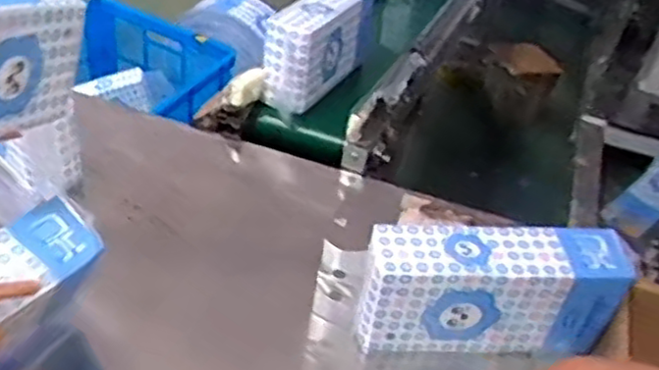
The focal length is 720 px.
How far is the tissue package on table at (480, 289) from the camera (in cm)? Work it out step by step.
Endpoints: (362, 286), (628, 291)
Actual span: about 36.7 cm
Span in pixels = sqrt((628 - 362)^2 + (291 - 286)^2) = 266 px
Depth = focal length * actual span / span in pixels = 720 * 36.7 / 266 = 99.3 cm
